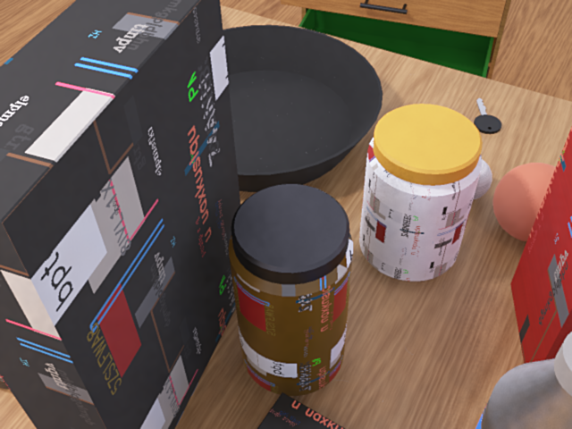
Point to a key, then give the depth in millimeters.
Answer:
(486,121), 664 millimeters

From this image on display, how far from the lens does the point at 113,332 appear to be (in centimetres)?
32.7

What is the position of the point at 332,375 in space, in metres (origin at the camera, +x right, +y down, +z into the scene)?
(0.033, 0.114, 0.462)

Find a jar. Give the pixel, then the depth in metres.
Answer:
[418, 190], 0.454 metres

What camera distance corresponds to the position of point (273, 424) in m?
0.422

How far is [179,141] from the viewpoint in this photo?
34.4 centimetres

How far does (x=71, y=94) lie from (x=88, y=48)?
0.034 meters

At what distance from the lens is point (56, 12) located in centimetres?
246.4

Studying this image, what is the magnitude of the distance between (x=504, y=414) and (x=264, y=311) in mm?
148

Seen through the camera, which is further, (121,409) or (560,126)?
(560,126)

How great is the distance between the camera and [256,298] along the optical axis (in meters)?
0.383

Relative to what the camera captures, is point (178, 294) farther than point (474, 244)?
No

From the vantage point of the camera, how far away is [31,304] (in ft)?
0.873

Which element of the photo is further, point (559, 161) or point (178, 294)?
point (559, 161)

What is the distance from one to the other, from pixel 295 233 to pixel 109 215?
0.119m

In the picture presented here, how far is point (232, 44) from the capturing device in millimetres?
718

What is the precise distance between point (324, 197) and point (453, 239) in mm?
152

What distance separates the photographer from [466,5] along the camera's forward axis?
1.463 metres

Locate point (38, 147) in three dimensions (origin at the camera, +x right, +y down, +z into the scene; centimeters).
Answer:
(-9.6, -2.6, 25.2)
